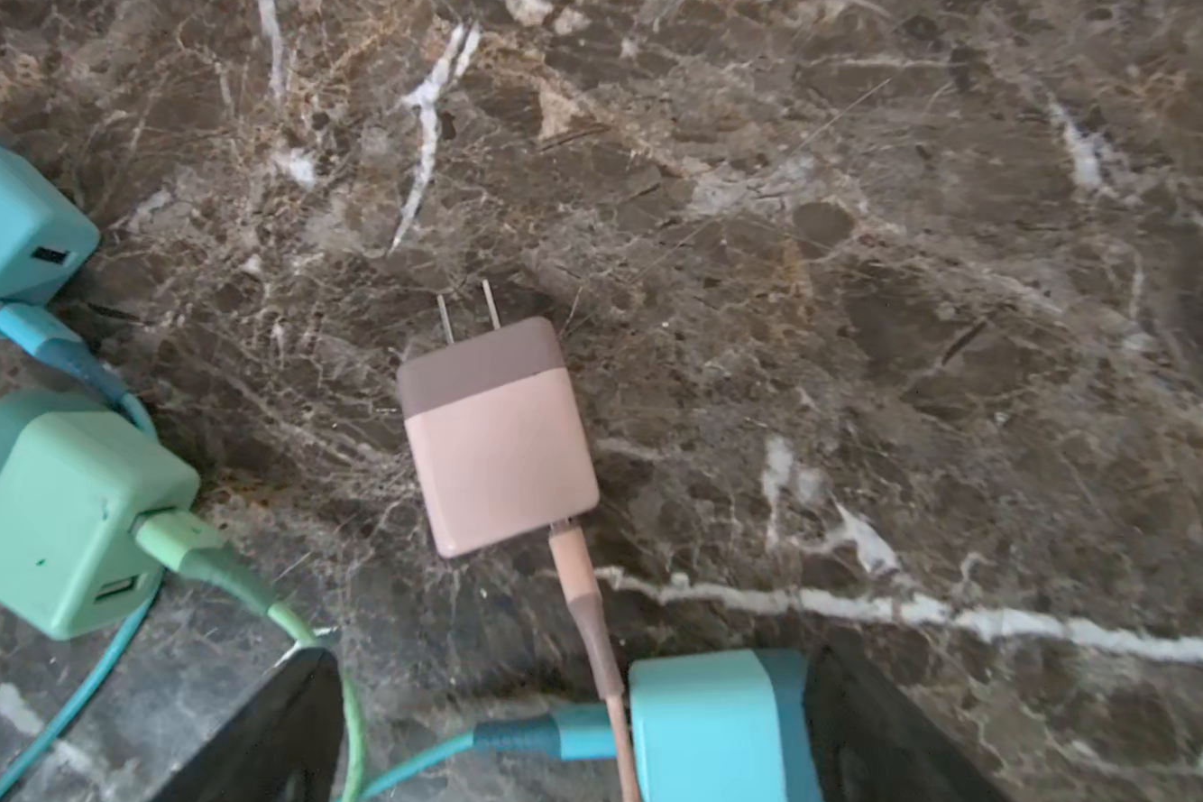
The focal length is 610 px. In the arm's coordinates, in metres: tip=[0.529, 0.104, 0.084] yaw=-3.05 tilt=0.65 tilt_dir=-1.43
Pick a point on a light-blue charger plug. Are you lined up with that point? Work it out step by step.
Light-blue charger plug: pixel (722, 760)
Where the gripper would land if lowered vertically: (577, 601)
Error right in the picture: about 0.031 m
Error up in the picture: about -0.030 m
Picture right, in the arm's axes = (cos(yaw), sin(yaw)) = (cos(-3.05), sin(-3.05)) = (-0.996, -0.091)
Picture up, in the arm's axes = (-sin(yaw), cos(yaw)) = (0.091, -0.996)
Move = error right * picture right + error up * picture up = 0.031 * (-0.996, -0.091) + (-0.030) * (0.091, -0.996) = (-0.034, 0.027) m
New position = tip + move = (0.529, 0.104) + (-0.034, 0.027) = (0.495, 0.131) m
Distance to move = sqrt((-0.034)^2 + 0.027^2) = 0.043 m
Lined up (within 0.02 m)? 0.043 >= 0.02, so no
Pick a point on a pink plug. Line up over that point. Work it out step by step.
Pink plug: pixel (501, 451)
Where the gripper would land if lowered vertically: (577, 601)
Error right in the picture: about -0.017 m
Error up in the picture: about 0.033 m
Picture right, in the arm's axes = (cos(yaw), sin(yaw)) = (cos(-3.05), sin(-3.05)) = (-0.996, -0.091)
Picture up, in the arm's axes = (-sin(yaw), cos(yaw)) = (0.091, -0.996)
Move = error right * picture right + error up * picture up = -0.017 * (-0.996, -0.091) + 0.033 * (0.091, -0.996) = (0.020, -0.031) m
New position = tip + move = (0.529, 0.104) + (0.020, -0.031) = (0.549, 0.073) m
Distance to move = sqrt(0.020^2 + (-0.031)^2) = 0.037 m
Lined up already (within 0.02 m)? 0.037 >= 0.02, so no
